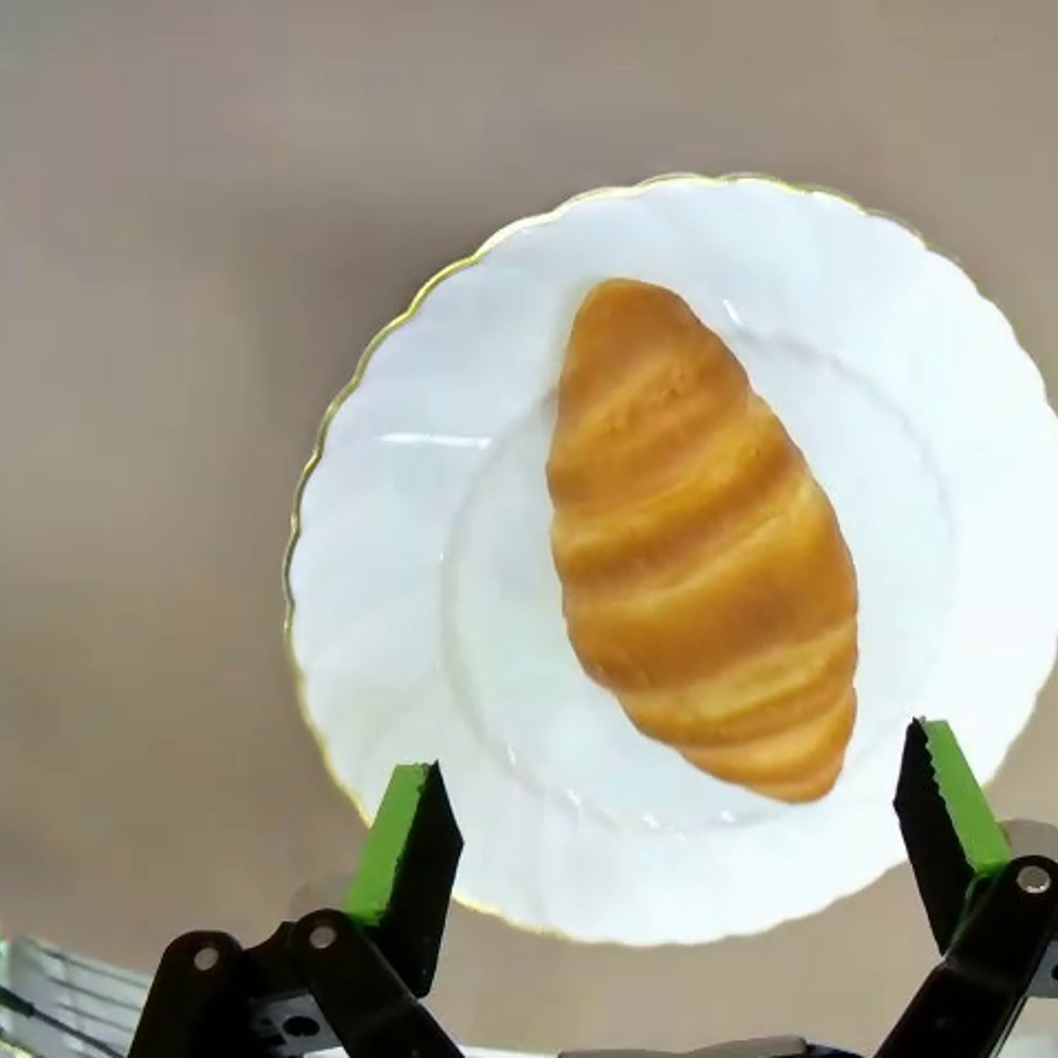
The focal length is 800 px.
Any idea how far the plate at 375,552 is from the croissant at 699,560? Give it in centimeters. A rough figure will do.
About 8 cm
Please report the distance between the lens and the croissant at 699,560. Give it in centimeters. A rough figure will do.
About 17 cm
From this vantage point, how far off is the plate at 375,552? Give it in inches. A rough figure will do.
About 7 in
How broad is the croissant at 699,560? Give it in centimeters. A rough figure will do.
About 7 cm
